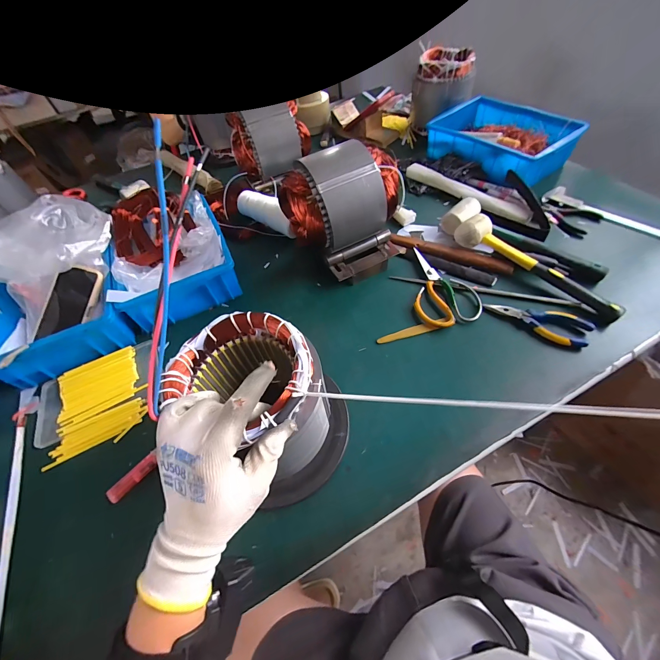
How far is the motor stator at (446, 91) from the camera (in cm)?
83.5
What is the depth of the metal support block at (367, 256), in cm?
57.2
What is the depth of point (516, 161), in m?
0.68
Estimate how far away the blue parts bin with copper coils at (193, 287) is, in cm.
59.7
